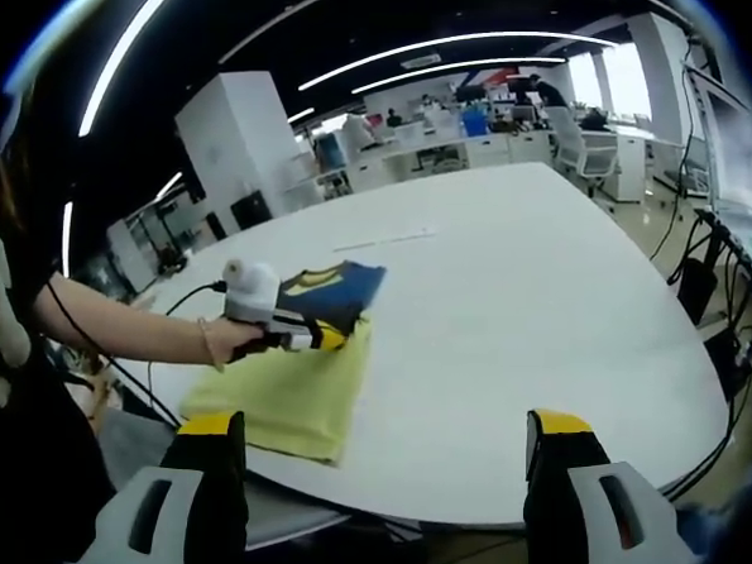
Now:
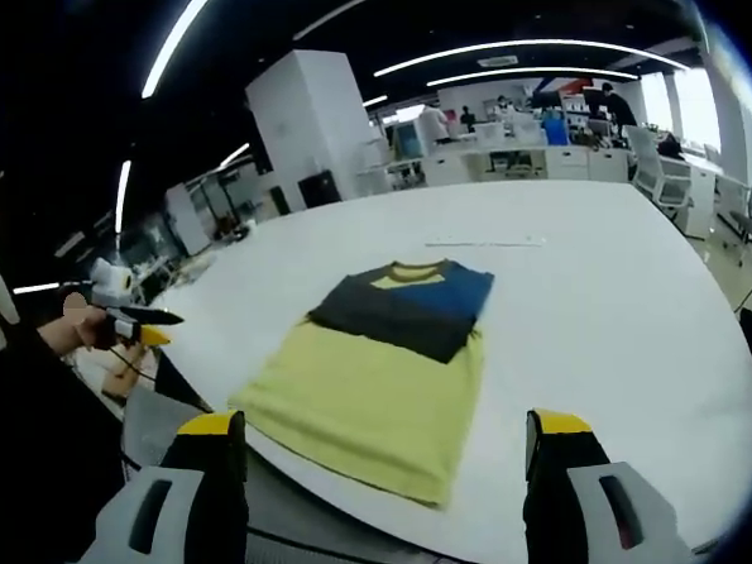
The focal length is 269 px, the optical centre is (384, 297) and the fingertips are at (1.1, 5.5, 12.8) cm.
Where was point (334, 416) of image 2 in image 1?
[257, 403]
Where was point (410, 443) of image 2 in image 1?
[311, 415]
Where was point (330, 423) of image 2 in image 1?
[256, 409]
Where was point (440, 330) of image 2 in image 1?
[334, 322]
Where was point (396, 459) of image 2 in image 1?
[303, 430]
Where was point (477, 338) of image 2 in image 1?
[363, 323]
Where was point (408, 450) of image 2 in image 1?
[310, 421]
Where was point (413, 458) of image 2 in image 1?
[314, 427]
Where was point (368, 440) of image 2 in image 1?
[281, 418]
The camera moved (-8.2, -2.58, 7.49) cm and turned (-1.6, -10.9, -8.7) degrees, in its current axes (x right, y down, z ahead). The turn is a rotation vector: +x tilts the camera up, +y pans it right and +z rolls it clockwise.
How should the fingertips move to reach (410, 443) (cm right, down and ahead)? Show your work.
Same point in image 1: (311, 415)
Lens distortion: too large to triangulate
Depth by eye ≈ 26.0 cm
Right of the camera ≈ 2.8 cm
Down from the camera ≈ 15.8 cm
Offset = (right, down, depth) − fingertips = (2.8, 15.8, 26.0) − (1.1, 5.5, 12.8) = (1.7, 10.3, 13.2) cm
Between the fingers? no
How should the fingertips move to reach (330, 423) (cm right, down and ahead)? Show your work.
Same point in image 1: (256, 409)
Lens distortion: too large to triangulate
Depth by eye ≈ 30.8 cm
Right of the camera ≈ -6.8 cm
Down from the camera ≈ 15.9 cm
Offset = (right, down, depth) − fingertips = (-6.8, 15.9, 30.8) − (1.1, 5.5, 12.8) = (-7.9, 10.4, 18.0) cm
Between the fingers? no
